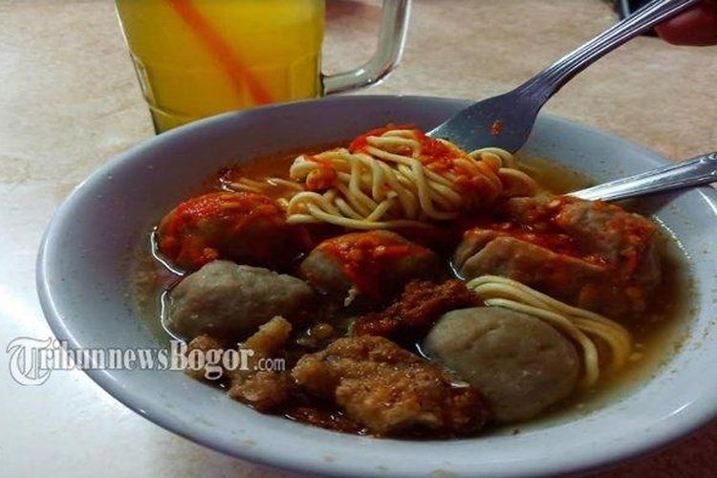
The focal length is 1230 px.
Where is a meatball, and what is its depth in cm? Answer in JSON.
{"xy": [569, 253], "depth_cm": 35.5}
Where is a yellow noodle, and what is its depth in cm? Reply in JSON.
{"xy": [401, 184], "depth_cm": 38.2}
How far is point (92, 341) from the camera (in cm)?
30.2
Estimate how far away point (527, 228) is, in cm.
36.6
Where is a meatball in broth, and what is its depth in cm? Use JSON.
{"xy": [506, 358], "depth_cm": 31.0}
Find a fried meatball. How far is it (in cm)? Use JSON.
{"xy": [389, 389], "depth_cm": 30.2}
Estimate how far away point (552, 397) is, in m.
0.309
